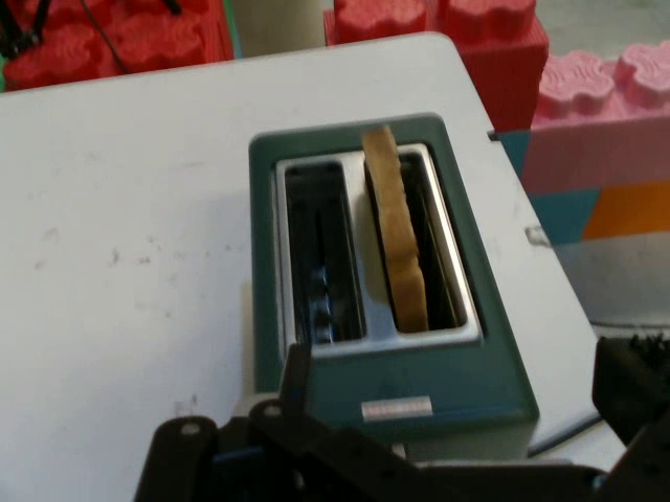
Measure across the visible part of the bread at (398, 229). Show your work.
Real size ≈ 1.5 cm
Edges: (380, 233), (412, 227)
Apparent size = √((412 − 380)² + (233 − 227)²) = 33 px
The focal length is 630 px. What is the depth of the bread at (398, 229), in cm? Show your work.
Depth = focal length × real size / apparent size = 630 × 1.5 / 33 = 28.6 cm
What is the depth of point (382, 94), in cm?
68.4
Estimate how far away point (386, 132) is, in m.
0.324
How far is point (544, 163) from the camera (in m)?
1.064
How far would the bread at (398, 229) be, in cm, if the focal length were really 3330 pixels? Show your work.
Depth = focal length × real size / apparent size = 3330 × 1.5 / 33 = 151.4 cm
